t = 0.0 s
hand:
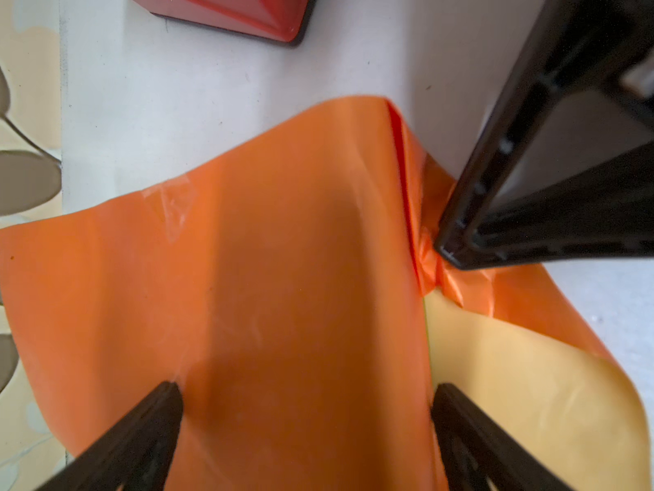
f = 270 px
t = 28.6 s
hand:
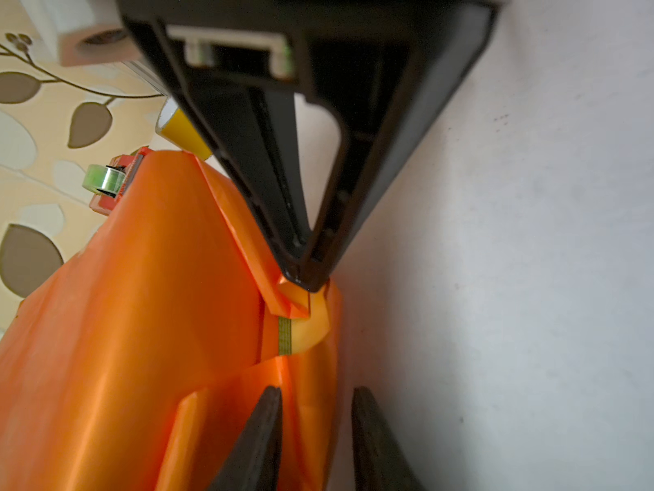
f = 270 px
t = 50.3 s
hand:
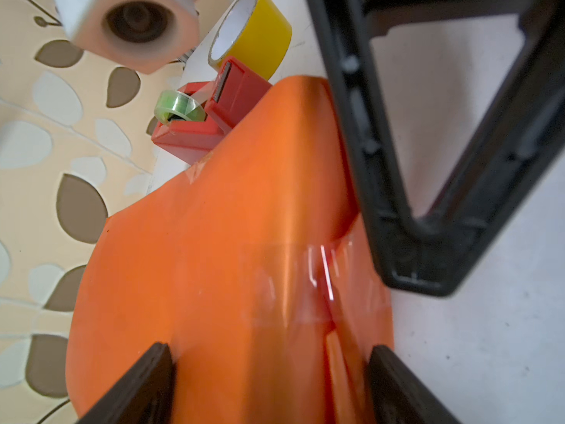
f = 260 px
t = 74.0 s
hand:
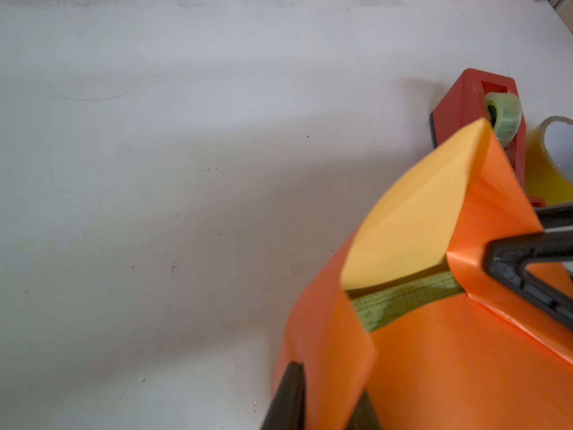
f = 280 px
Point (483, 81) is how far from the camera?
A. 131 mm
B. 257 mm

B

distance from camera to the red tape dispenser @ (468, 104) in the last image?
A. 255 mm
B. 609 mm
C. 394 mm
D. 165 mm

A

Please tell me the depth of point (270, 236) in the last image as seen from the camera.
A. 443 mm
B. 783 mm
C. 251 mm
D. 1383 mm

C

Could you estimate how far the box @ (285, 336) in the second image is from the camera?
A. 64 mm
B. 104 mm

B

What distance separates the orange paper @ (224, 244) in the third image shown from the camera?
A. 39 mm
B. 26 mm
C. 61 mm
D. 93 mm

D

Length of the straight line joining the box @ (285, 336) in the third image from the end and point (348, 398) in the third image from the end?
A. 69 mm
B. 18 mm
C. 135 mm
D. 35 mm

D

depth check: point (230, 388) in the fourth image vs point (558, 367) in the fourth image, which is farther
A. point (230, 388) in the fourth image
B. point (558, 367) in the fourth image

A

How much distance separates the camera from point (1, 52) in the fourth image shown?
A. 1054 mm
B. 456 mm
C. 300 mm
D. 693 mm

C

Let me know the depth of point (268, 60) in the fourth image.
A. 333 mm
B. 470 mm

A

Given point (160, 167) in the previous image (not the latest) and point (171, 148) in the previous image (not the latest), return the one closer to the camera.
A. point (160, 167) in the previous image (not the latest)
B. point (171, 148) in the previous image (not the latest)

B

